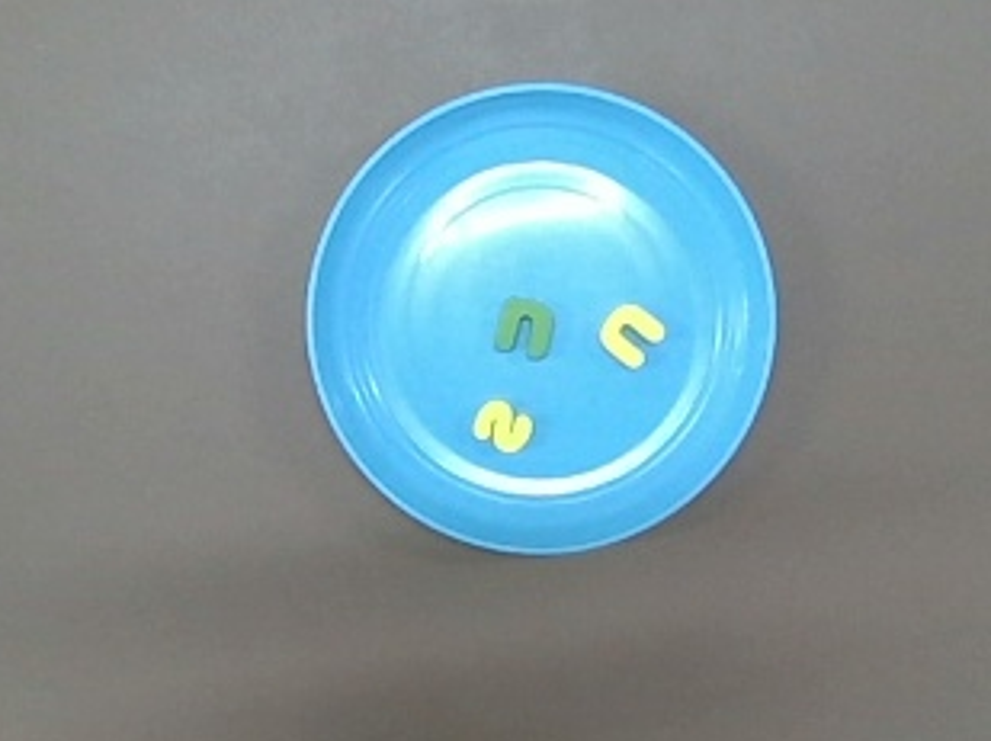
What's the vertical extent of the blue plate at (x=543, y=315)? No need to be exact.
21 millimetres

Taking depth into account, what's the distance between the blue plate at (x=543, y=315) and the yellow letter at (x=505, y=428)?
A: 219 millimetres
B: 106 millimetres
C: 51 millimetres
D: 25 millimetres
C

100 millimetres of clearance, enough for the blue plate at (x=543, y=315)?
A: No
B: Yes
A

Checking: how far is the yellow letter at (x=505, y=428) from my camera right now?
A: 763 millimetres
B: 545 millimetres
B

